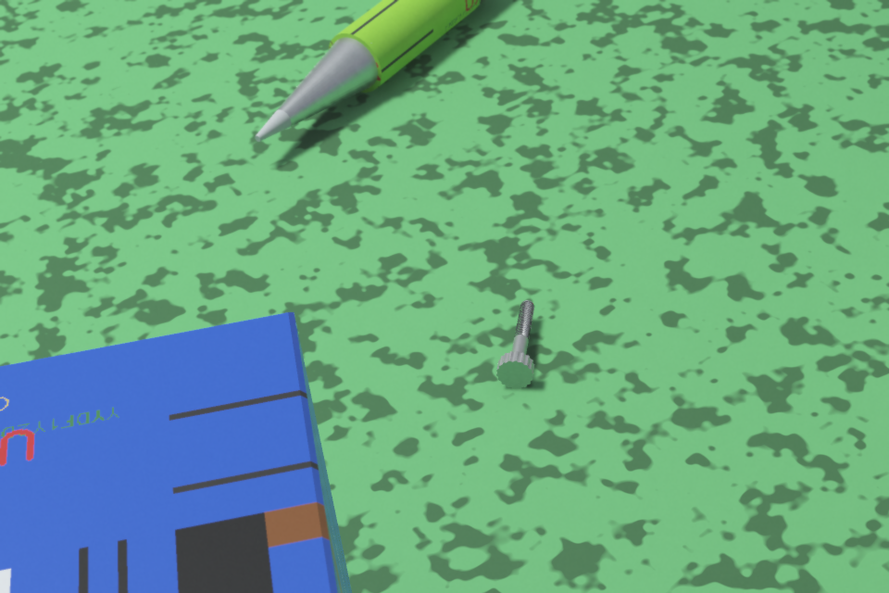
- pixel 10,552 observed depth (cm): 20.3
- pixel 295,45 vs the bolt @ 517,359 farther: pixel 295,45
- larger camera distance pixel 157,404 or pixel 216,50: pixel 216,50
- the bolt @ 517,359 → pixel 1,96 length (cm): 18.8
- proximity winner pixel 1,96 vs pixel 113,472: pixel 113,472
